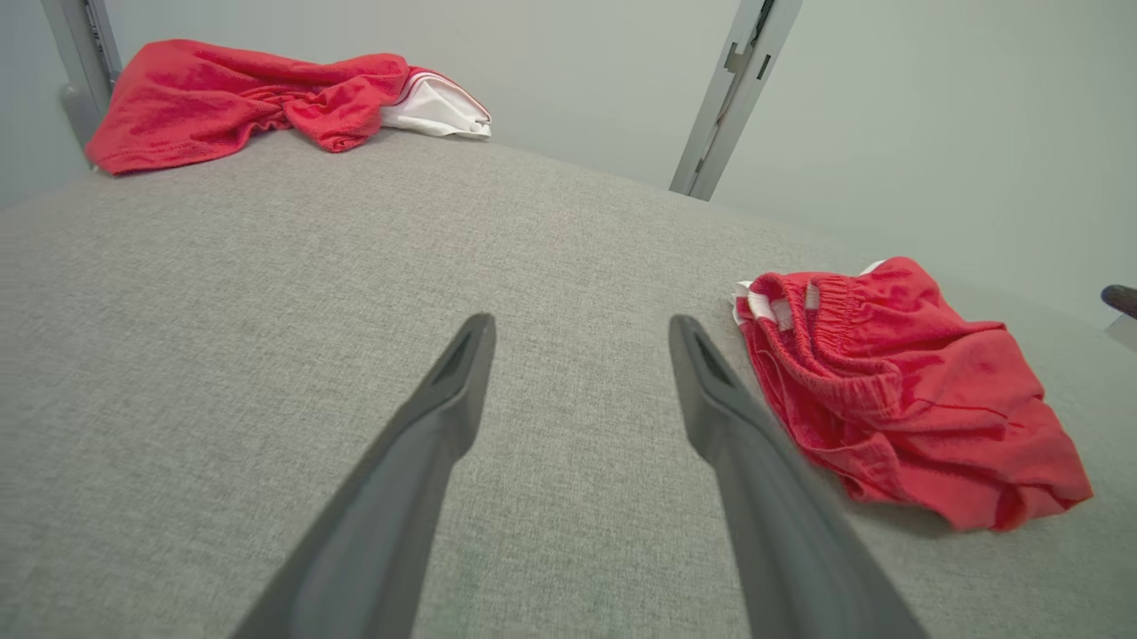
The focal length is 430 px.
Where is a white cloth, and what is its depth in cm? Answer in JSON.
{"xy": [436, 109], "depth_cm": 42.8}
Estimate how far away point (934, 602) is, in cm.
17.5
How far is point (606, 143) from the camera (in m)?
0.724
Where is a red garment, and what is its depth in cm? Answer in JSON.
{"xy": [902, 387], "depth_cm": 19.1}
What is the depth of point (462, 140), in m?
0.440
